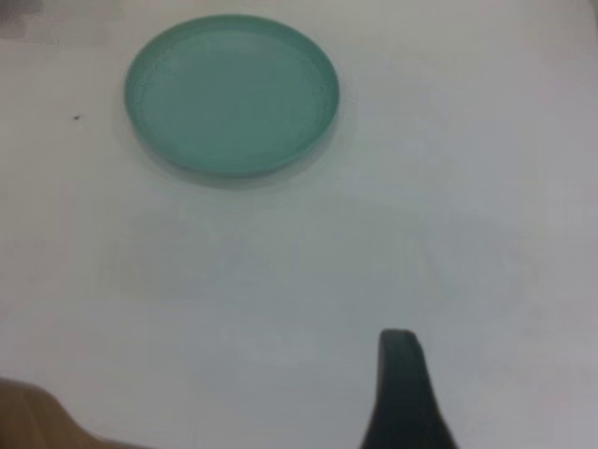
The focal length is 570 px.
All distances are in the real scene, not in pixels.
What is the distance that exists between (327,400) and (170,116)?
0.986 ft

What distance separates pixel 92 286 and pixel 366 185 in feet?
0.826

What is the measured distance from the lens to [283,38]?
0.599 metres

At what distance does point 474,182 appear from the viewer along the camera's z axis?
0.532m

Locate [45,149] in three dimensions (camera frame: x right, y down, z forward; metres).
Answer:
(-0.225, -0.073, 0.520)

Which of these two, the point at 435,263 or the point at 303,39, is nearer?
the point at 435,263

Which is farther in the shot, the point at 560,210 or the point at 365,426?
the point at 560,210

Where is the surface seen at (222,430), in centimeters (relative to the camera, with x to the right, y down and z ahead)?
(-5.0, 14.3, 40.6)

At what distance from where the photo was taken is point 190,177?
1.689 ft

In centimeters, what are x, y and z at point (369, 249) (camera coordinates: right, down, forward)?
(6.5, 1.7, 48.9)

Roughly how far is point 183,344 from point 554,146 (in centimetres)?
39.9

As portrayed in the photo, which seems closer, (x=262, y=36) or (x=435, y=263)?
(x=435, y=263)

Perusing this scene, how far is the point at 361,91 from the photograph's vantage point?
582 mm

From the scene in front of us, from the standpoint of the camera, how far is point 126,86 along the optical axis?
1.809 feet

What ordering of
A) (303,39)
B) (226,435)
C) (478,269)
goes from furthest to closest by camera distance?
(303,39) → (478,269) → (226,435)

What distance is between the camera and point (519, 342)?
1.489ft

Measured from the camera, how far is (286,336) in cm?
44.4

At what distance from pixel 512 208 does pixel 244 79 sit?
0.941 feet

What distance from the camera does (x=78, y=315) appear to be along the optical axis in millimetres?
442

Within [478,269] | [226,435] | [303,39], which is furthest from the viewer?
[303,39]

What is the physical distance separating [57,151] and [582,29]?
58.1cm

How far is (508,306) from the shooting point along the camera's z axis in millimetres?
469

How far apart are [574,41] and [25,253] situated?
0.605m
